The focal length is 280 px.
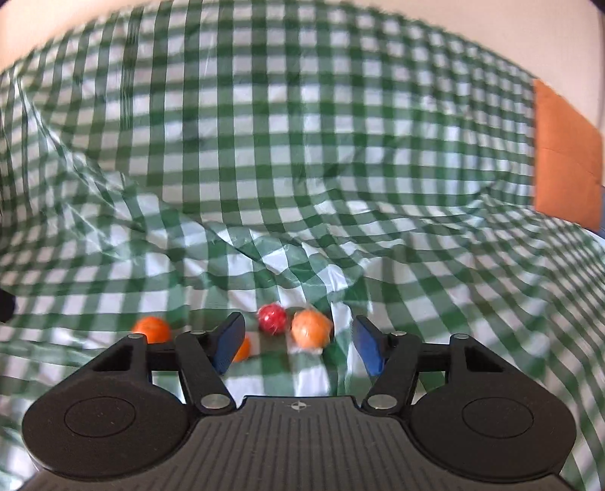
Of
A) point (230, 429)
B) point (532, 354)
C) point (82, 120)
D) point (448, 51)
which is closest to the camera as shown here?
point (230, 429)

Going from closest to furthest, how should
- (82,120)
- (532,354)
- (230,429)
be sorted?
1. (230,429)
2. (532,354)
3. (82,120)

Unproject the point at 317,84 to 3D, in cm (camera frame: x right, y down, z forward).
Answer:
(3.0, -30.0, 43.3)

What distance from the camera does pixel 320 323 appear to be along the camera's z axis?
0.837 feet

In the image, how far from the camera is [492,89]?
483 millimetres

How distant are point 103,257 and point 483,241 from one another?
1.958 feet

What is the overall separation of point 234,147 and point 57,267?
347 millimetres

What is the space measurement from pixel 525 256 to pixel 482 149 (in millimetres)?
269

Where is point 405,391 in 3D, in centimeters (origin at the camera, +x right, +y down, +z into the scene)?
(2.6, 3.4, 6.1)

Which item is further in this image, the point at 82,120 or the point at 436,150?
the point at 436,150

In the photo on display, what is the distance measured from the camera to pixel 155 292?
0.298 m

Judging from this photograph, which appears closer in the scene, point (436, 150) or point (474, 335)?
point (474, 335)

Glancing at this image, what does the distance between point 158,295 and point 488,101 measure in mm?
766

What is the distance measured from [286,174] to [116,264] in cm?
30.0

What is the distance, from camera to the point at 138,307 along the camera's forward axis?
10.94 inches

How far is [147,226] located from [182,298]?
139mm

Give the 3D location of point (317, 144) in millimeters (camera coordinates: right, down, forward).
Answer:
(29, -190, 462)

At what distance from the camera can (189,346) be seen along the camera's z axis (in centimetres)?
8.2

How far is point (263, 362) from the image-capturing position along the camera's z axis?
24.4 cm

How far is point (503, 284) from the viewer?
33.0 centimetres

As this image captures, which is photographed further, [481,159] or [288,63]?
[481,159]

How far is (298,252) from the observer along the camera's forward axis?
340 mm

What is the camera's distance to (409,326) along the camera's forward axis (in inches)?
10.82
